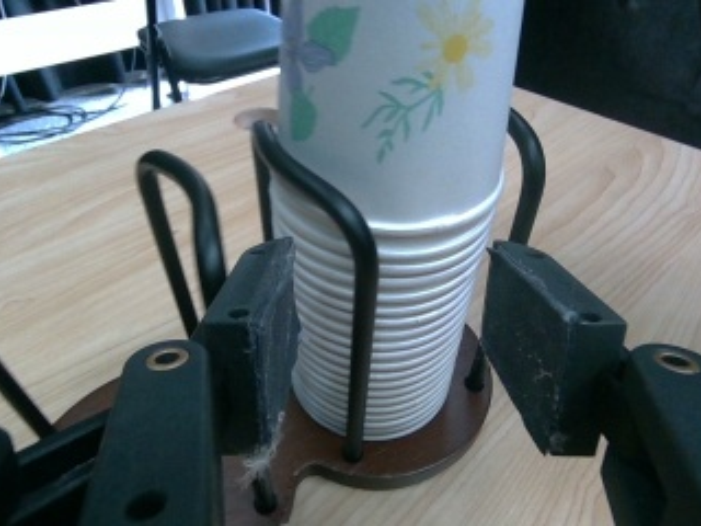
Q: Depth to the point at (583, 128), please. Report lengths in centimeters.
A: 43.9
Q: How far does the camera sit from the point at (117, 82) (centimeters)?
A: 195.1
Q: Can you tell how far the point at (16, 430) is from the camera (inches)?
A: 8.2
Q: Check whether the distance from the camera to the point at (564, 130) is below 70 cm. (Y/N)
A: Y.
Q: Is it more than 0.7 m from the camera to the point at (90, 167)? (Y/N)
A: N.
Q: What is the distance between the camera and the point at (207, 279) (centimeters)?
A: 9.0
